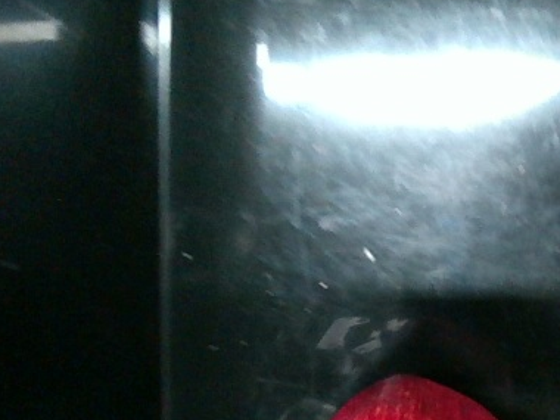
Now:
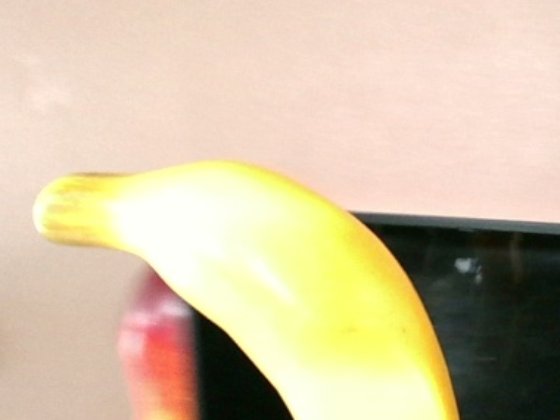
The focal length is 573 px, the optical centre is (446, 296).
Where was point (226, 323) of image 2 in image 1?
moved
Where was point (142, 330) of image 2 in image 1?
out of view
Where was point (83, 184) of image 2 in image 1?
moved
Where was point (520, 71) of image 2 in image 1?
out of view
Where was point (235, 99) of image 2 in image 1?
out of view
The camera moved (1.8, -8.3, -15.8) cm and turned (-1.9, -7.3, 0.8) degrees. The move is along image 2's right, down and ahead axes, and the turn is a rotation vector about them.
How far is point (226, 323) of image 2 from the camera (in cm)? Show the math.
Same point in image 1: it moved, so can't triangulate
Estimated depth ≈ 11.8 cm
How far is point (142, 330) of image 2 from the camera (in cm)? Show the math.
Same point in image 1: out of view, so can't triangulate
Estimated depth ≈ 29.7 cm
